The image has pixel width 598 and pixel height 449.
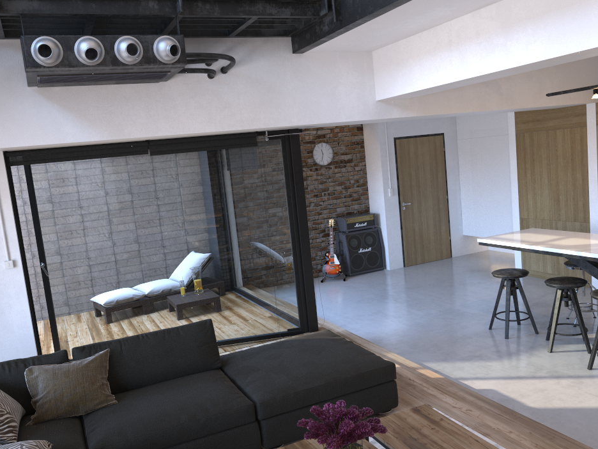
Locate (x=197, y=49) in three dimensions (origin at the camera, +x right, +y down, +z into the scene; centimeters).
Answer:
(-81, -141, 458)

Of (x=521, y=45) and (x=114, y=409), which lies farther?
(x=521, y=45)

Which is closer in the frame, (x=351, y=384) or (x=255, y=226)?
(x=351, y=384)

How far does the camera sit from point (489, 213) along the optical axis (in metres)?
9.17

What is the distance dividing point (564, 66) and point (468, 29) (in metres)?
2.78

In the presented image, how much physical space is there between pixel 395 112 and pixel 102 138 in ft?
8.79

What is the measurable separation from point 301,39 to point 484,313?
3726 millimetres

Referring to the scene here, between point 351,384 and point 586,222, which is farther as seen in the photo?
point 586,222

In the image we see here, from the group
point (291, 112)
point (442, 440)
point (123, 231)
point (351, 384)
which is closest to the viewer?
point (442, 440)

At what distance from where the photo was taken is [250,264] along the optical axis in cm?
564

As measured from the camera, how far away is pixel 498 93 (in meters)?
5.91

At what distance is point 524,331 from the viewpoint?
5733mm

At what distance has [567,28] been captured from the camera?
11.0ft

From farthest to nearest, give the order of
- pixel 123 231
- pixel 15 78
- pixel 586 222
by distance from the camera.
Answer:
pixel 586 222 → pixel 123 231 → pixel 15 78

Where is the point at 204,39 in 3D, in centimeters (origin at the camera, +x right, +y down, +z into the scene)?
(-77, -149, 460)

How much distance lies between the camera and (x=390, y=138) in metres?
9.09

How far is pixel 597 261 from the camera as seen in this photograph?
4.84m

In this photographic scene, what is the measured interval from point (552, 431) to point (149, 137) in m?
3.58

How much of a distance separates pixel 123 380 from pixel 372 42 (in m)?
3.31

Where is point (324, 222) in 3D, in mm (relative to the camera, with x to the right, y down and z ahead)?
(421, -25, 9217)

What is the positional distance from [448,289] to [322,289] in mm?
1822

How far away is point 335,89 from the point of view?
5.12 m

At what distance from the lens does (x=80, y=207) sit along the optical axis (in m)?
5.37
